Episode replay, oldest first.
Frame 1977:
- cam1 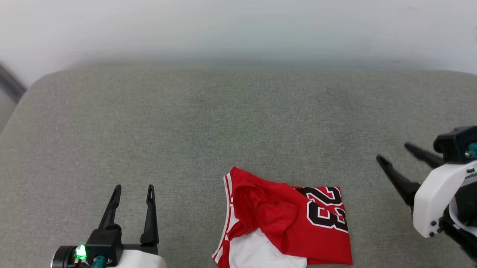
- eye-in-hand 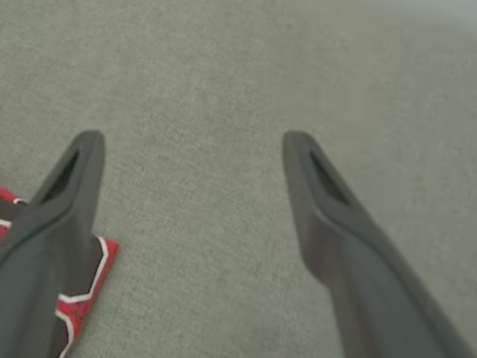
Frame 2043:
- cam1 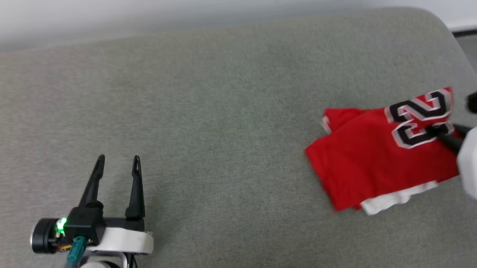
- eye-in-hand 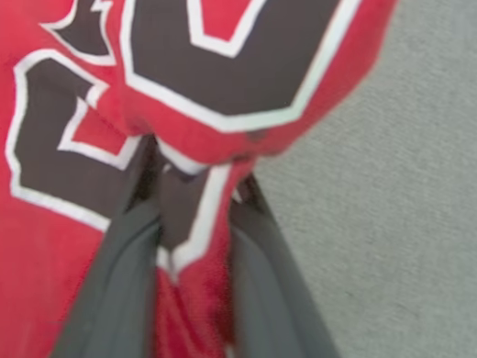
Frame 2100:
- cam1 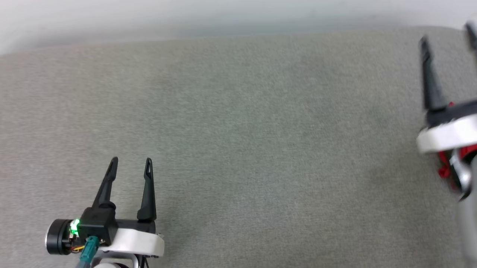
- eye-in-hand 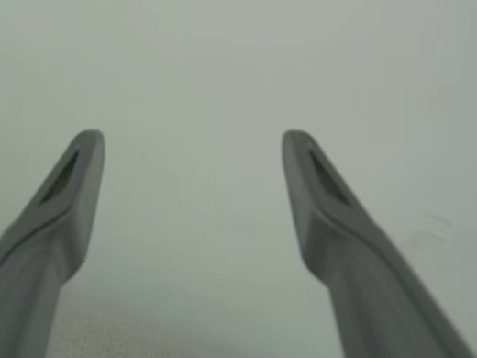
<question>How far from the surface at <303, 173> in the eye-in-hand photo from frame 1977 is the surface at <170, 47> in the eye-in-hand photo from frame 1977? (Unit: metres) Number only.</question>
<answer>0.266</answer>
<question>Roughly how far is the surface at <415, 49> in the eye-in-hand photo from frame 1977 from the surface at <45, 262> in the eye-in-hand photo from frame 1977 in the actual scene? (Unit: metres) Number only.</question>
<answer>0.384</answer>
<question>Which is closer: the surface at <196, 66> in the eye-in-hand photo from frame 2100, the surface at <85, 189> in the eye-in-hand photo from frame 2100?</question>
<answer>surface at <85, 189> in the eye-in-hand photo from frame 2100</answer>
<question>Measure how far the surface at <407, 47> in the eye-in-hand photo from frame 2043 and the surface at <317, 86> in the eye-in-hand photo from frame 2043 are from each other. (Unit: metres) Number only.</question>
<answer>0.243</answer>
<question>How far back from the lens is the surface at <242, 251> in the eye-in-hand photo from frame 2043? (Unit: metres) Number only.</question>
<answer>0.077</answer>
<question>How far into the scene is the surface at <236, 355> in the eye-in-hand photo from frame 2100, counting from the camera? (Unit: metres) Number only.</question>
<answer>0.624</answer>
